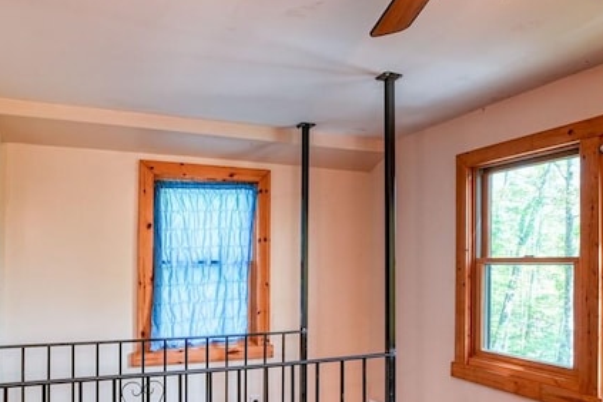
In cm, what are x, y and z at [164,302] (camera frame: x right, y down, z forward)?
(-102, 76, 353)

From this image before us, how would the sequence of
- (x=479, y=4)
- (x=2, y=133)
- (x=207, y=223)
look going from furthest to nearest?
(x=207, y=223), (x=2, y=133), (x=479, y=4)

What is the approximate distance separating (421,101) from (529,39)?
88 centimetres

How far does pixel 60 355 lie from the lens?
320 cm

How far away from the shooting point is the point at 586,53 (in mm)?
2339

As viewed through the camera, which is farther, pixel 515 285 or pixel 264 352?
pixel 264 352

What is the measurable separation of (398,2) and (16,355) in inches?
122

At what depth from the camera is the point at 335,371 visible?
4017 millimetres

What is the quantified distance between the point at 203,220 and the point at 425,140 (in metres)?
1.77

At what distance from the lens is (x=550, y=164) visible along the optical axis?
2779 mm

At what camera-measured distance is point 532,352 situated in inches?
108

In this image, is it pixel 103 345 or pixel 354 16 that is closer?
pixel 354 16

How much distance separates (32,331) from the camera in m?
3.15

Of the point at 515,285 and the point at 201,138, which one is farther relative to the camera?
the point at 201,138

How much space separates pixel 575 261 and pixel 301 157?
1.95 metres

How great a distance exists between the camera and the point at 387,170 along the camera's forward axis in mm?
2562

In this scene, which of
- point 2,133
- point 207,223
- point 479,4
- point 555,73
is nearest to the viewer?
point 479,4

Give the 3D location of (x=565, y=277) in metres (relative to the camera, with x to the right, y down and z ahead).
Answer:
(1.42, 0.42, 2.61)

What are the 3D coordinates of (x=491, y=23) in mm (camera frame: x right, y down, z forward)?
(768, -713, 2043)

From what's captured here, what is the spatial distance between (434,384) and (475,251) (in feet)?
3.25

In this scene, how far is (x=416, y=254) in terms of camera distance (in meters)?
3.63

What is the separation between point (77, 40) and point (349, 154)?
2263mm

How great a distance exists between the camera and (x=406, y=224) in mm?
3771
